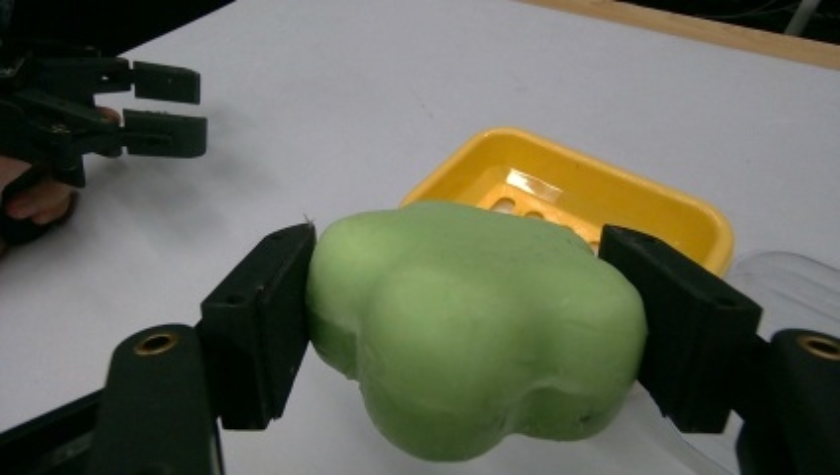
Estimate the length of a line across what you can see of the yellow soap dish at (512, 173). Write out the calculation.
Real size ~ 12.7 cm
Edges: (444, 163), (731, 226)
Size in the image = sqrt((731 - 444)**2 + (226 - 163)**2) = 294 px
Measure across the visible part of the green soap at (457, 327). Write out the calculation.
Real size ~ 5.9 cm
Edges: (320, 353), (638, 295)
Size in the image = sqrt((638 - 320)**2 + (353 - 295)**2) = 323 px
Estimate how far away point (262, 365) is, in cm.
6.8
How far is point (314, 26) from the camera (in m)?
0.419
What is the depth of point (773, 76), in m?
0.291
